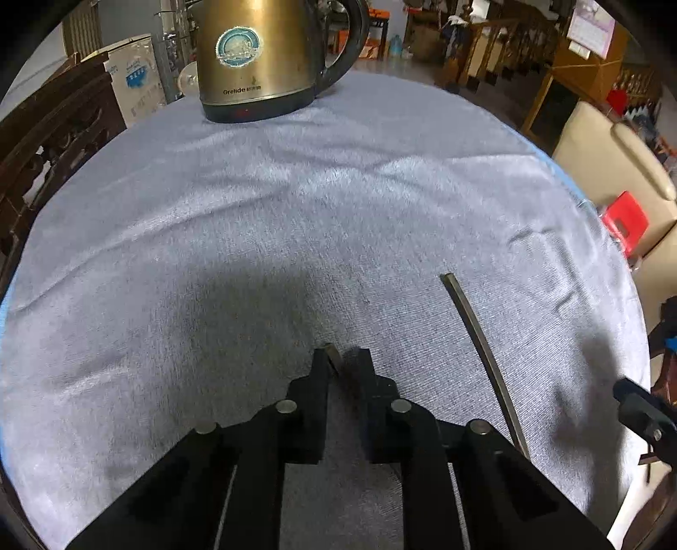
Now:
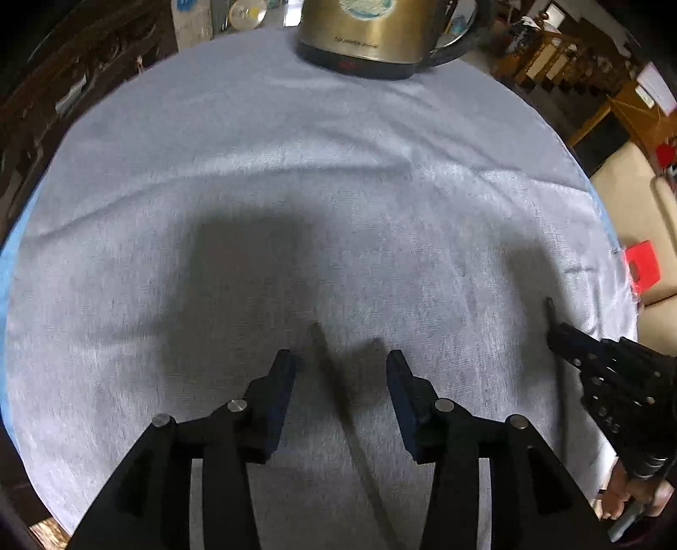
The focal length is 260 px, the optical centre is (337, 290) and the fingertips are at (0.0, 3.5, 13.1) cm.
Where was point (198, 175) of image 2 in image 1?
[116, 244]
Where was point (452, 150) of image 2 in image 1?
[341, 157]
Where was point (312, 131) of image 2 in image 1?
[199, 184]
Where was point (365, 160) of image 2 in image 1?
[244, 195]
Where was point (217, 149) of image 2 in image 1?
[130, 220]
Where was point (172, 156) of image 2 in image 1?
[102, 232]
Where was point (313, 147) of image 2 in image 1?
[199, 198]
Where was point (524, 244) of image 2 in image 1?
[441, 224]
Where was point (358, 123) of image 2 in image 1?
[242, 163]
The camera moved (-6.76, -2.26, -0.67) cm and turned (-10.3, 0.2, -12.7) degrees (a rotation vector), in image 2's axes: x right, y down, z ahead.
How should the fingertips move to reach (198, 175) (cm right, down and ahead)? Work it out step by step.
In image 1: (116, 244)
Lens distortion: too large to triangulate
Estimated depth ≈ 14.1 cm
Right of the camera ≈ -9.2 cm
Down from the camera ≈ -7.6 cm
Offset = (right, down, depth) - fingertips = (-9.2, -7.6, 14.1) - (0.0, 3.5, 13.1) = (-9.2, -11.1, 1.0) cm
Is that point where the fingertips would close? no
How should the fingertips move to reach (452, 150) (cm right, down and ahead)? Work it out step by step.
In image 1: (341, 157)
Lens distortion: too large to triangulate
Estimated depth ≈ 18.4 cm
Right of the camera ≈ 9.9 cm
Down from the camera ≈ -12.0 cm
Offset = (right, down, depth) - fingertips = (9.9, -12.0, 18.4) - (0.0, 3.5, 13.1) = (9.9, -15.5, 5.3) cm
Is that point where the fingertips would close? no
